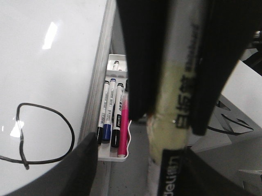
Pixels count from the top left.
### Relative to my gripper, is the marker @ column 179, row 81 on the left or the right?
right

